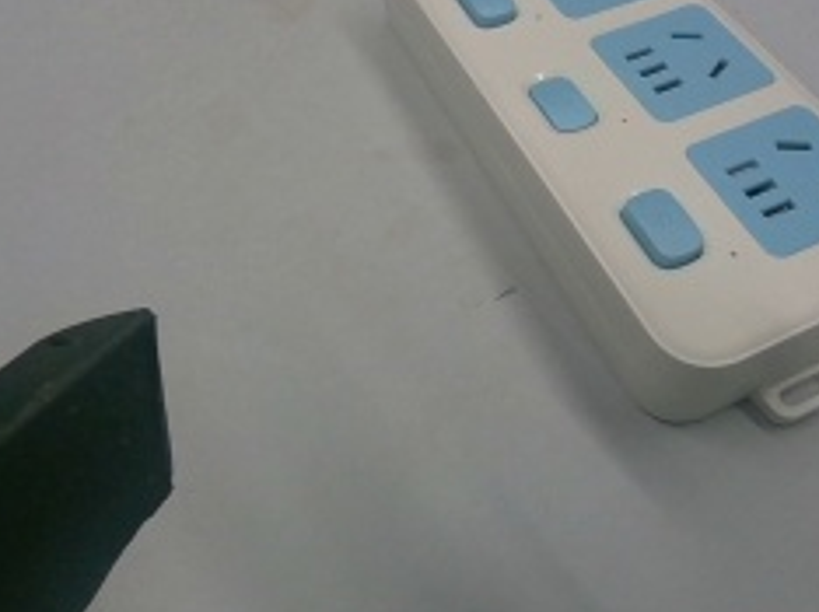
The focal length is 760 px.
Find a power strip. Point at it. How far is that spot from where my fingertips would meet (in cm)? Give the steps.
Where the fingertips would meet: at (520, 333), depth ≈ 11.2 cm
Power strip: at (659, 134), depth ≈ 17.1 cm
Ahead = object depth − fingertip depth = 17.1 − 11.2 = 5.9 cm
Right of the fingertips ≈ 3.6 cm
Down from the fingertips ≈ -4.1 cm
Total distance = √(ahead² + right² + down²) = √(5.9² + 3.6² + (-4.1)²) = 8.0 cm
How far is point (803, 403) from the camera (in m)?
0.159
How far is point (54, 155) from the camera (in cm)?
21.5
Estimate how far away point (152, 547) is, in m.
0.153
